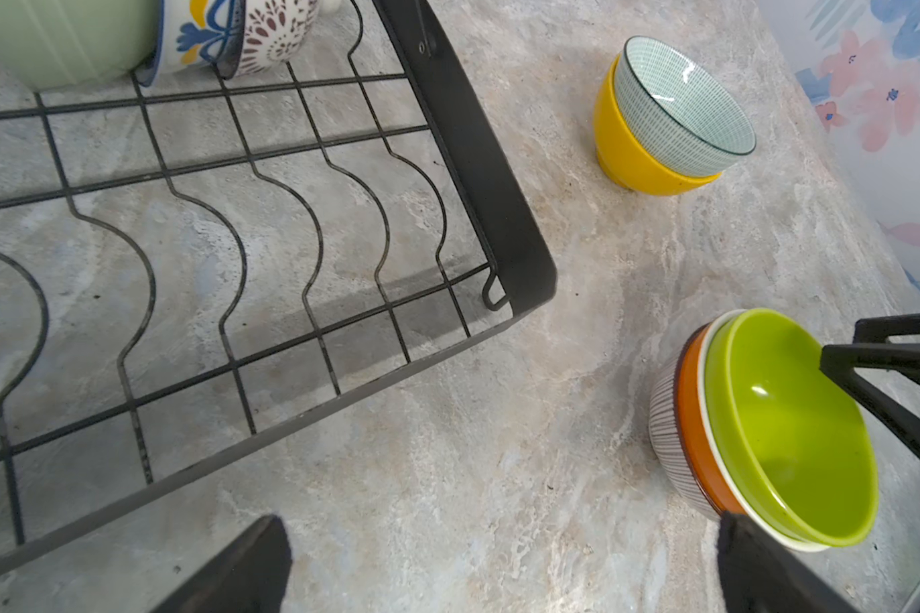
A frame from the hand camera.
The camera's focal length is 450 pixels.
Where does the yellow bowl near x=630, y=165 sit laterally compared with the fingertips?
3.4 inches right.
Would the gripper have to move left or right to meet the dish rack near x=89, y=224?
Left.
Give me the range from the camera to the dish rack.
7.7 inches.
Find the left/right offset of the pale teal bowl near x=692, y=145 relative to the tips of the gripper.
4.4 inches right.
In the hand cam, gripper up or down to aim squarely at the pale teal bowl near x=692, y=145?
Up.
